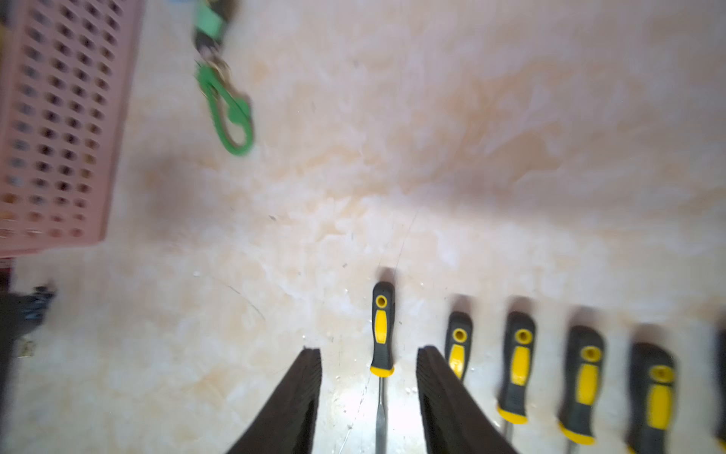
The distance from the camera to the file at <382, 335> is 0.179 metres.
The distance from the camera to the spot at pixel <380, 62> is 0.204 metres.
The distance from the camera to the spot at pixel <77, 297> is 0.298 metres.
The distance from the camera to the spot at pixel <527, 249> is 0.168 metres.
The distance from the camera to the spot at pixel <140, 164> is 0.277 metres.
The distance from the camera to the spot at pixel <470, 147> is 0.181 metres.
